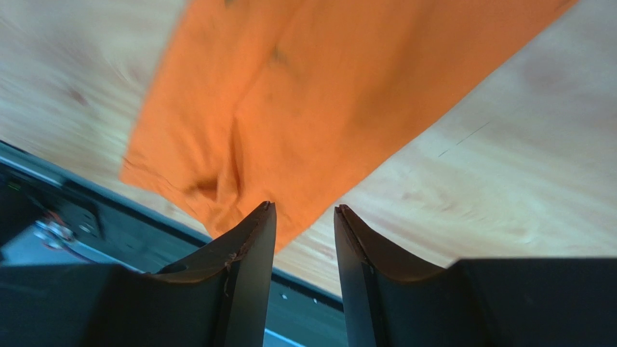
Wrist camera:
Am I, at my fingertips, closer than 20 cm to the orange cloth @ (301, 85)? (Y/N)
Y.
